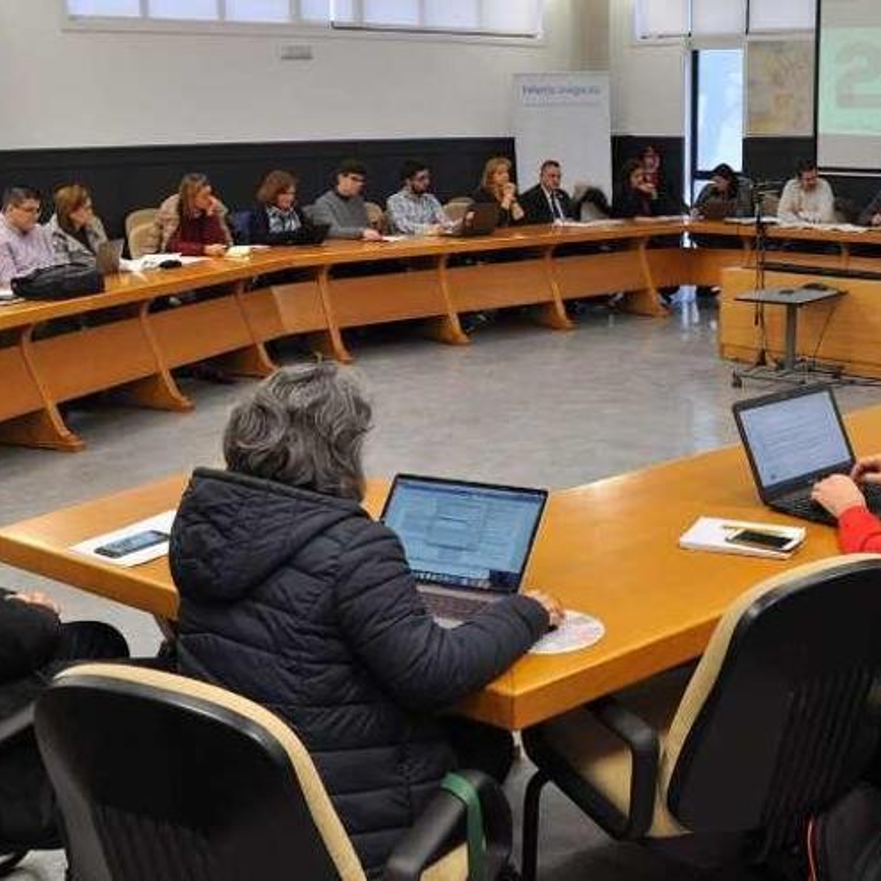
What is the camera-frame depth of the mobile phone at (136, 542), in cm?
274.4
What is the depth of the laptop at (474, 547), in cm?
246.3
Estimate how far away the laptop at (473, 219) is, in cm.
907.0
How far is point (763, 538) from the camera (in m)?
2.748
